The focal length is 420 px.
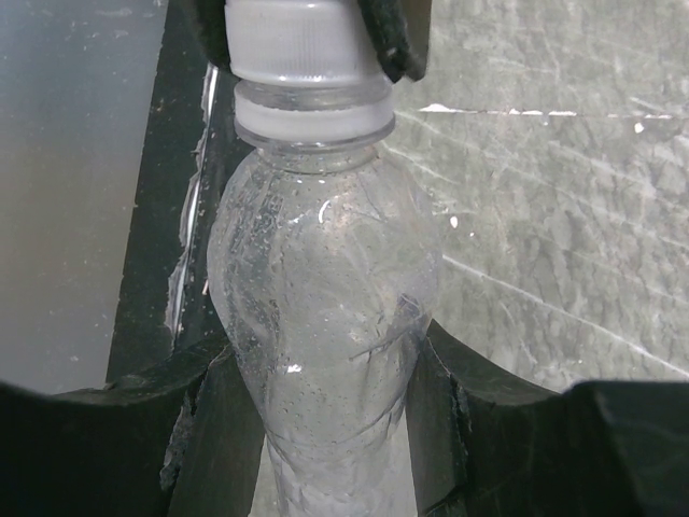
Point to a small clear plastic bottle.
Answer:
(323,323)

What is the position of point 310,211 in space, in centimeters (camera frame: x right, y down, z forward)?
(-0.8, -0.9, 8.1)

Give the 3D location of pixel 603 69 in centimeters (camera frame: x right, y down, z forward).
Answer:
(18.1, -13.4, 30.1)

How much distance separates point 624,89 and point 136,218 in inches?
14.92

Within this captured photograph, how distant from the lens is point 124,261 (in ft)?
1.096

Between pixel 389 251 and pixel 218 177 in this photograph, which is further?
pixel 218 177

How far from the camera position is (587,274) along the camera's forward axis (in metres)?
0.283

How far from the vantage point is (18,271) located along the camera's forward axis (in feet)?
1.143

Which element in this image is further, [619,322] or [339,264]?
[619,322]

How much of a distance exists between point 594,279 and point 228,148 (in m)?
0.285

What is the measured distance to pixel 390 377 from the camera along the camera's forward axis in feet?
0.316

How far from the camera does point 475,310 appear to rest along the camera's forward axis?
0.954ft

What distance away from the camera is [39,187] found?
358mm

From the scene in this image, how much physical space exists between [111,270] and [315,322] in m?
0.310

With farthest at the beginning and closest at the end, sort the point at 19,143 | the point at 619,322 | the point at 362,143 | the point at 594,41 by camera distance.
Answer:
the point at 19,143, the point at 594,41, the point at 619,322, the point at 362,143

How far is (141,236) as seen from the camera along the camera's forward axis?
0.334 metres

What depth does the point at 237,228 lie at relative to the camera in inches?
3.37

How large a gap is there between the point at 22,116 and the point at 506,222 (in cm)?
42.1
